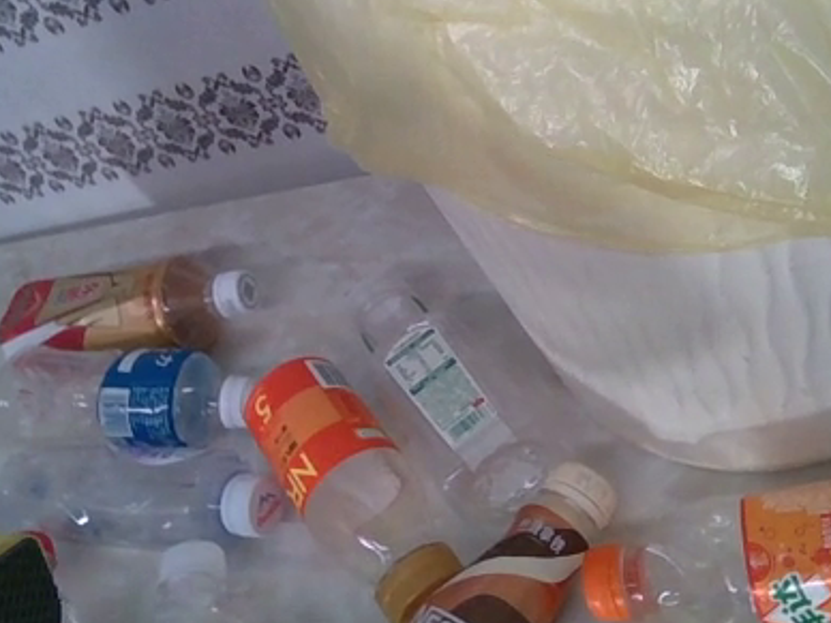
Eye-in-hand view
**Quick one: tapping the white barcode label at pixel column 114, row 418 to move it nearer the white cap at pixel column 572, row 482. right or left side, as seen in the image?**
left

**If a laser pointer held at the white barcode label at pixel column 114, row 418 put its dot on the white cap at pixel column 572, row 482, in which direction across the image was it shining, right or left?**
right

